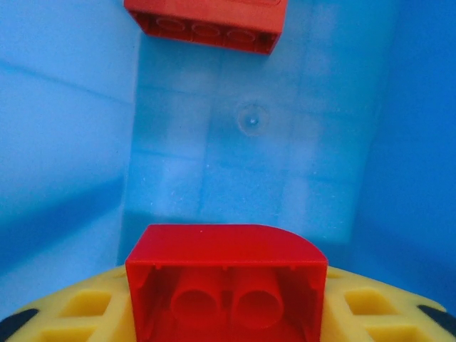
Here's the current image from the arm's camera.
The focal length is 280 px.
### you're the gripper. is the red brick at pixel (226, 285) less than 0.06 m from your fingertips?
Yes.

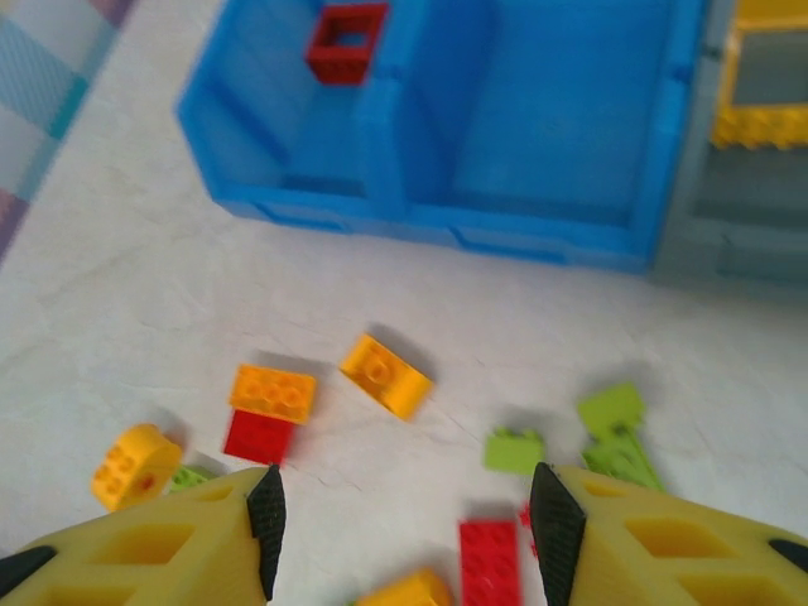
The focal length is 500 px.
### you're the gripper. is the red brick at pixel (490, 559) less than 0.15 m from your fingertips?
No.

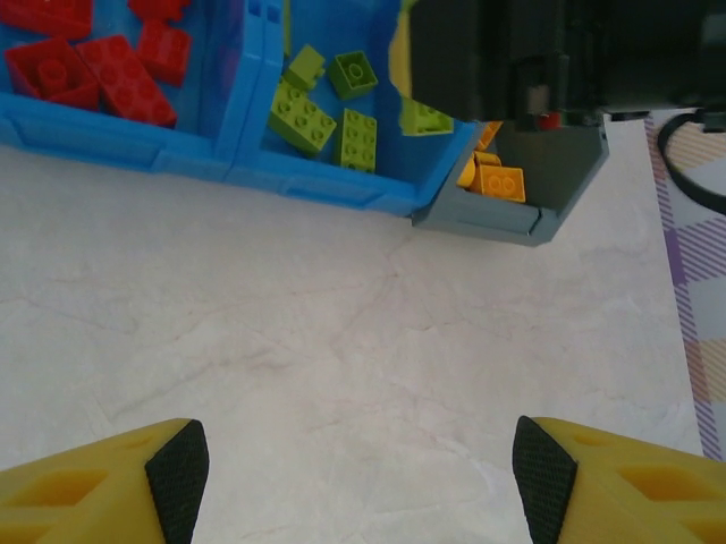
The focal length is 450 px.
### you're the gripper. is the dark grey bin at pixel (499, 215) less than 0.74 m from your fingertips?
Yes.

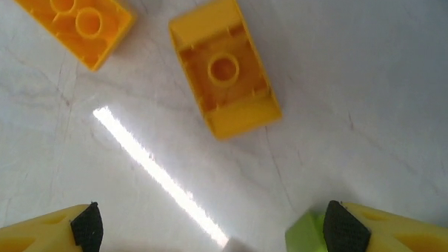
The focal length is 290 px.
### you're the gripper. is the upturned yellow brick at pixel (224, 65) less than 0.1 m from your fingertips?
Yes.

